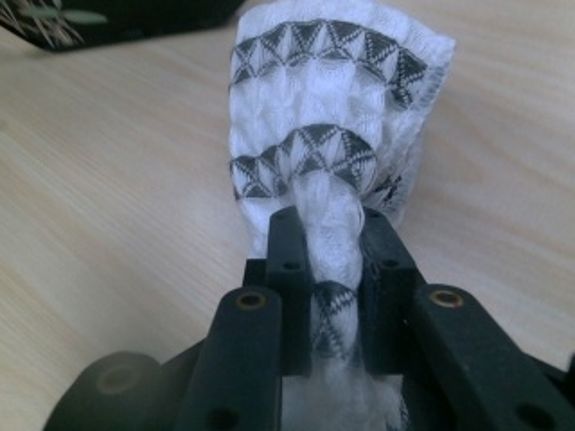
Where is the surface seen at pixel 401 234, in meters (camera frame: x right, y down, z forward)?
(0.042, 0.007, 0.144)

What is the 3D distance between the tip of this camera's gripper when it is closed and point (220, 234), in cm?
5.4

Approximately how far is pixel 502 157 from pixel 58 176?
19.0 centimetres

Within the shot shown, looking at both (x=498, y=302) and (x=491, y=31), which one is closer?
(x=498, y=302)

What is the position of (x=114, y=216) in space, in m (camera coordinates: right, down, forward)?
(-0.073, 0.000, 0.163)

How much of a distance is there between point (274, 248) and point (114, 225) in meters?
0.103

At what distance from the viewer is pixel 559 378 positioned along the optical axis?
61 millimetres

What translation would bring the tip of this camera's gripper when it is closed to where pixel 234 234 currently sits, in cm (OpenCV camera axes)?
(-3.0, -0.1, 4.0)

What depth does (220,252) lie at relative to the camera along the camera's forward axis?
0.493 ft

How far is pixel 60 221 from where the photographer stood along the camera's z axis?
166 millimetres

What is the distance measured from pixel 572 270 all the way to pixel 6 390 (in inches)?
7.95

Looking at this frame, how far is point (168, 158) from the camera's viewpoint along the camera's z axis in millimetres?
172

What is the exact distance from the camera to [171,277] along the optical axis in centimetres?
14.8

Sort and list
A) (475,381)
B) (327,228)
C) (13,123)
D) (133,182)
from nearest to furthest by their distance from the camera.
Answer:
1. (475,381)
2. (327,228)
3. (133,182)
4. (13,123)

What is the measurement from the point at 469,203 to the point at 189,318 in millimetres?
112

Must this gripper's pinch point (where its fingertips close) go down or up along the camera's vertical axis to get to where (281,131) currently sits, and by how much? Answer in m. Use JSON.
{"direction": "up", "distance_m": 0.032}

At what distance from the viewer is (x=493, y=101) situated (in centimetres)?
16.3

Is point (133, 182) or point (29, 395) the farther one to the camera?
point (133, 182)

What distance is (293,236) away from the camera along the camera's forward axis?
9.1 centimetres

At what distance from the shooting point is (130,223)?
161 millimetres

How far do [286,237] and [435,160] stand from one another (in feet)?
0.301

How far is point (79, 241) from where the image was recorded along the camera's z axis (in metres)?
0.160

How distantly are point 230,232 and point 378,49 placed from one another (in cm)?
8.7

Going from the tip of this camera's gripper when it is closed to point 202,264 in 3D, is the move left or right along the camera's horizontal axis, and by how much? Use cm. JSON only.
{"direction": "left", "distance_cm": 4.2}

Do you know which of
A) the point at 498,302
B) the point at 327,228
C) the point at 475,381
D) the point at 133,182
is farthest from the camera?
the point at 133,182

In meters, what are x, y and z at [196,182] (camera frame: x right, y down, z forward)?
(-0.038, -0.014, 0.165)
